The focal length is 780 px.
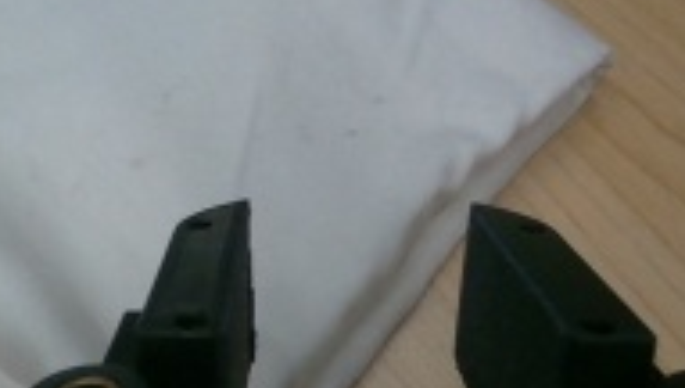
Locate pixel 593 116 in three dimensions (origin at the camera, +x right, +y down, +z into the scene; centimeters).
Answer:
(6.3, -1.9, 20.4)

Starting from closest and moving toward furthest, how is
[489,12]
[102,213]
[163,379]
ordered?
[163,379], [102,213], [489,12]

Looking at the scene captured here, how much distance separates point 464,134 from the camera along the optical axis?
0.182 m

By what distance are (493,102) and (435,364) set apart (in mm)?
65

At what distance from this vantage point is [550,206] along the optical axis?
185mm

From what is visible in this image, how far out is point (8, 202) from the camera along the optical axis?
0.156m

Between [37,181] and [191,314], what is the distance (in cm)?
10.2

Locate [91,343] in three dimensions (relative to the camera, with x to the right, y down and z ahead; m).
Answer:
(-0.045, 0.027, 0.136)

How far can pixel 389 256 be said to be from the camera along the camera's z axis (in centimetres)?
16.6

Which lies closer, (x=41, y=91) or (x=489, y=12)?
(x=41, y=91)

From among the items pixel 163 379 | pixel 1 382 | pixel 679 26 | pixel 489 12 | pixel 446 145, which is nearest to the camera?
pixel 163 379

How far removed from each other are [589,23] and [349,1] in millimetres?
72

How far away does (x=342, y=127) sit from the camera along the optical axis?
0.592 feet

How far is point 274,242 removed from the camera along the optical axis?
0.527 feet

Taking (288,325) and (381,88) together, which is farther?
(381,88)

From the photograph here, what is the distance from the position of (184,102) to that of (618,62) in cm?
11.8

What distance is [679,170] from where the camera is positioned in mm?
198

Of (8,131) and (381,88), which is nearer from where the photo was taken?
(8,131)

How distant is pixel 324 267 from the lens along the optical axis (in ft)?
0.523

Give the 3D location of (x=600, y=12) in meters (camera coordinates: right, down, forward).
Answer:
(0.073, -0.051, 0.228)

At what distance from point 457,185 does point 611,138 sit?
0.050 metres

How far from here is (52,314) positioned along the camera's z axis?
0.142 metres
